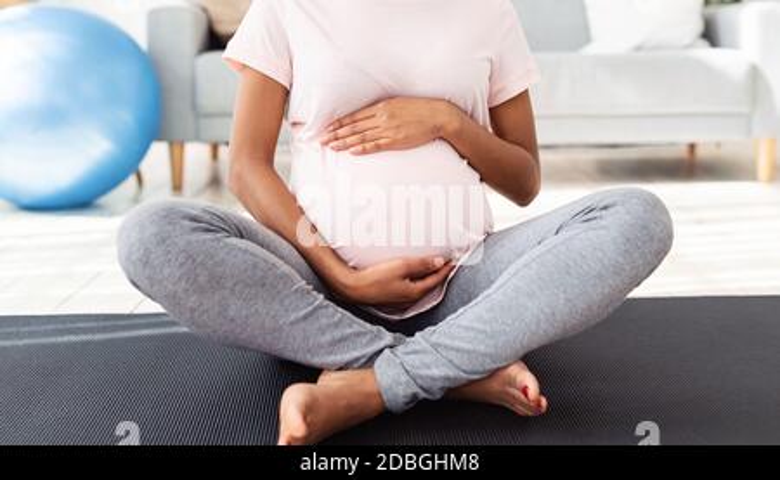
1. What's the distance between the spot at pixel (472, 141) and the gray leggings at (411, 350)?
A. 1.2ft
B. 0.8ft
A
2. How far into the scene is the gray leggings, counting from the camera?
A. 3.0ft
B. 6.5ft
B
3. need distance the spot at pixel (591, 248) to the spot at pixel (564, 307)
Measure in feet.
0.3ft
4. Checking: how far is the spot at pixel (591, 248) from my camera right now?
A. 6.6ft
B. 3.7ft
A
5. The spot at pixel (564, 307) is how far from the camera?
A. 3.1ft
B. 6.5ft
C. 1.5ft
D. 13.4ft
B
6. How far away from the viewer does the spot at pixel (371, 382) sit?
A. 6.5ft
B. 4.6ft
A
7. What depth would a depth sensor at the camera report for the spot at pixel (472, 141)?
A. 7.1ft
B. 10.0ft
A
